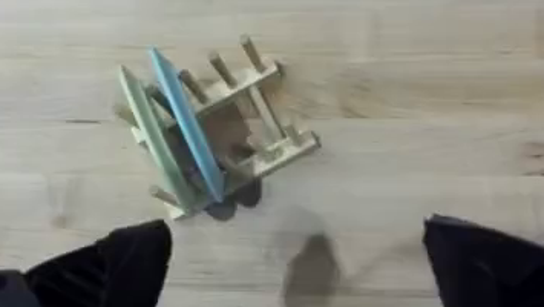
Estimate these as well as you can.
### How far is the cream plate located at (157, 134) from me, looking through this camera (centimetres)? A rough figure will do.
That's 34 cm.

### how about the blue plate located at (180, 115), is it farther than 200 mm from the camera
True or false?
true

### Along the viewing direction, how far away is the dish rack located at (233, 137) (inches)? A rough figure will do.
Around 18 in.

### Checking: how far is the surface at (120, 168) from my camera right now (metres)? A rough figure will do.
The depth is 0.46 m.

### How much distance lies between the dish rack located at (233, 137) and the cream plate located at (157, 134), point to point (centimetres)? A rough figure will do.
approx 12 cm

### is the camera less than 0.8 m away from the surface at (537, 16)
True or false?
true

